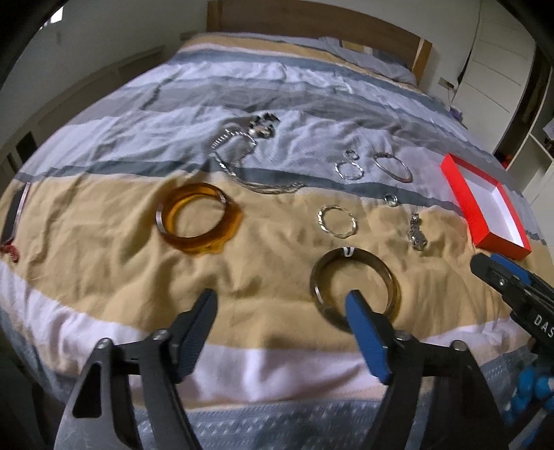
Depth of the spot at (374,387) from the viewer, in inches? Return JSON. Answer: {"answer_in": 4.5}
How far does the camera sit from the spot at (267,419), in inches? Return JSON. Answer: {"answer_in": 3.9}
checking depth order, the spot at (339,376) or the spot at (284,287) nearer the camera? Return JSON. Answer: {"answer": "spot at (339,376)"}
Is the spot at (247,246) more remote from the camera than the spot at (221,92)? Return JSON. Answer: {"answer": false}
